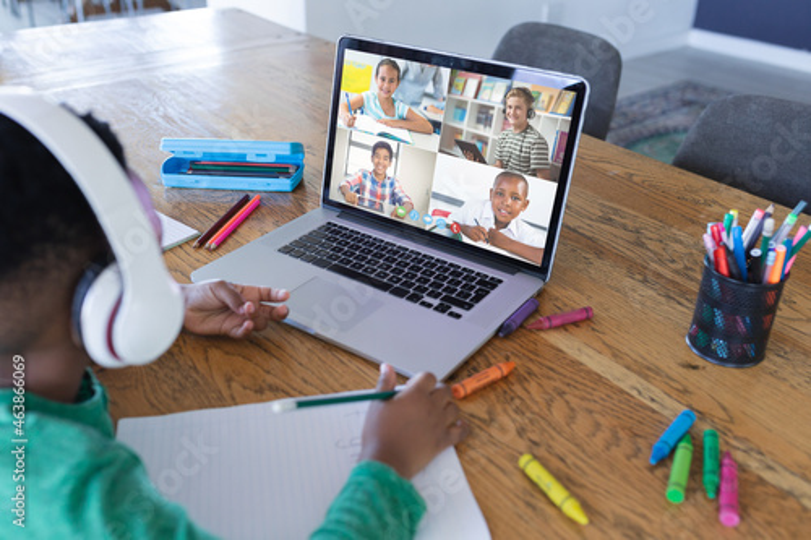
Input: Is it the open notebook or the laptop that's closer to the camera? Answer in a sentence.
Output: In the comparison between the open notebook and the laptop, the closer to the camera is the open notebook.
Input: depth of the blue pencil case at (232, 164) relative to the green pencil at (328, 401), how much more
Answer in a sentence.
Output: The blue pencil case at (232, 164) is farther from the camera than the green pencil at (328, 401) by 51 centimetres.
Input: Quick check: how far is the laptop keyboard at (394, 268) from the blue pencil case at (232, 164)? Answer in a sentence.
Output: The actual distance between the laptop keyboard at (394, 268) and the blue pencil case at (232, 164) is close to 36 centimetres.
Input: Tell me how far into the scene the laptop keyboard sits, measured from the camera. Answer in a sentence.
Output: The laptop keyboard has a depth from the camera of 124 centimetres.
Input: If I'm looking through this camera, how far away is the black mesh pen cup at (732, 320)? Answer in a sentence.
Output: The camera sees the black mesh pen cup at (732, 320) at a depth of 109 centimetres.
